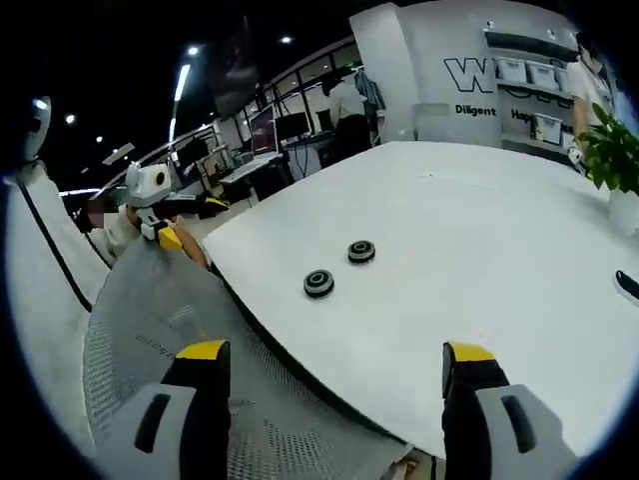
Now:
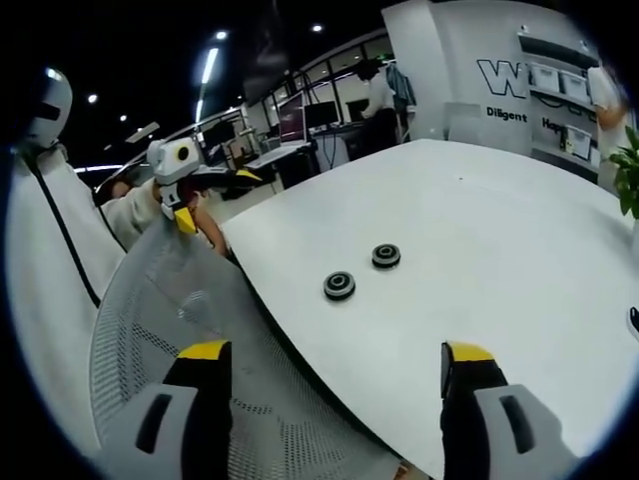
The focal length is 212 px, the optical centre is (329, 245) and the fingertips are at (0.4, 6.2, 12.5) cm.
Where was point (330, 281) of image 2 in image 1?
[310, 279]
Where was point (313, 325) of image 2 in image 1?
[296, 322]
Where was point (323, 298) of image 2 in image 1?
[304, 296]
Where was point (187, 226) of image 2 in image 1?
[171, 242]
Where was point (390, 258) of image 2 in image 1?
[365, 253]
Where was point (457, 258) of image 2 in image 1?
[430, 248]
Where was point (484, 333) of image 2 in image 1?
[468, 319]
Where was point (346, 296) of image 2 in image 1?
[325, 292]
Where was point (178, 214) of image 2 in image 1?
[162, 232]
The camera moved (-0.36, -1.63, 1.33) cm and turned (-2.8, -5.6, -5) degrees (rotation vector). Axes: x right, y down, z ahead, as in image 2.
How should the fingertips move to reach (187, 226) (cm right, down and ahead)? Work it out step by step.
In image 1: (171, 242)
Lens distortion: too large to triangulate
Estimated depth: about 23.2 cm
Right of the camera: about -18.7 cm
Down from the camera: about -2.5 cm
From the fingertips = (right, down, depth) - fingertips = (-18.7, -2.5, 23.2) - (0.4, 6.2, 12.5) = (-19.1, -8.7, 10.7) cm
Between the fingers? no
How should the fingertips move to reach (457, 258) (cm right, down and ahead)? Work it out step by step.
In image 1: (430, 248)
Lens distortion: too large to triangulate
Estimated depth: about 28.2 cm
Right of the camera: about 19.8 cm
Down from the camera: about 2.0 cm
From the fingertips = (right, down, depth) - fingertips = (19.8, 2.0, 28.2) - (0.4, 6.2, 12.5) = (19.4, -4.2, 15.7) cm
Between the fingers? no
